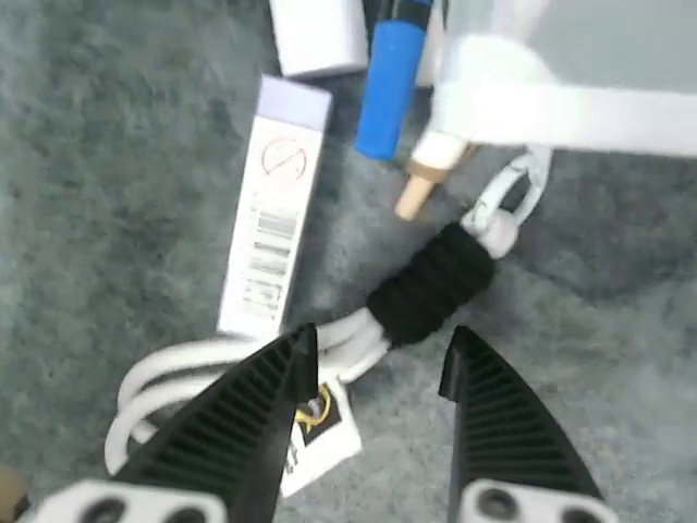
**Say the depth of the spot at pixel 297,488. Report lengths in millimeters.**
144 millimeters.

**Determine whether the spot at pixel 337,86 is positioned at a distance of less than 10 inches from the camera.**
Yes.

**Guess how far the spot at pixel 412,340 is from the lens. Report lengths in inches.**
That's 4.8 inches.

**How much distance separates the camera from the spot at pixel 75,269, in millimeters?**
Roughly 140 millimeters from the viewpoint.

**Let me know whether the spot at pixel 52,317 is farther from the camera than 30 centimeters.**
No.

